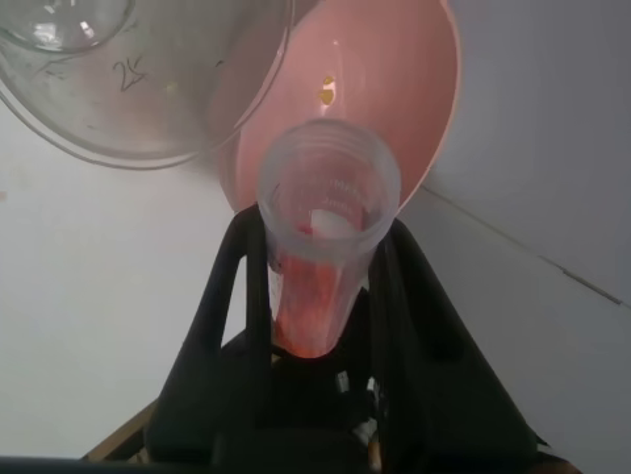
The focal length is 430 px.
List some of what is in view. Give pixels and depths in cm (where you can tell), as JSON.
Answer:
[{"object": "tube", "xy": [322, 263]}, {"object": "pink bowl", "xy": [391, 91], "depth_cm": 27.0}]

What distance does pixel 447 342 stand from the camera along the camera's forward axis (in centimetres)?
8.7

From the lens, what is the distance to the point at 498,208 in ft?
1.255

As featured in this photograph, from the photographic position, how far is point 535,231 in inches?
14.36

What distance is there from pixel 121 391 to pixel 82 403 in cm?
2.9

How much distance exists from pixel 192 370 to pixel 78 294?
0.203 meters

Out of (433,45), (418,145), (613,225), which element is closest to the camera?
(433,45)

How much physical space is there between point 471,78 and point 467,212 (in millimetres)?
139

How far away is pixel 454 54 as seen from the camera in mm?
236

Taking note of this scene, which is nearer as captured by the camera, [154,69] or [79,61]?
[79,61]

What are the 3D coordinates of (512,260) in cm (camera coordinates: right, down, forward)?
(18.1, 2.2, 41.0)

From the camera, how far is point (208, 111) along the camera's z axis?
23.6cm

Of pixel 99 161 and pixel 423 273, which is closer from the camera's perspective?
pixel 423 273

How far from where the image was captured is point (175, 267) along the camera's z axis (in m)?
0.281

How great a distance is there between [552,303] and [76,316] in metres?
0.389

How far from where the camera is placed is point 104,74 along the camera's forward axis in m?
0.190

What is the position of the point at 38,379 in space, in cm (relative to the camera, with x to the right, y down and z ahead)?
(-17.7, 9.1, 25.6)

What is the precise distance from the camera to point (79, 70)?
0.183 meters
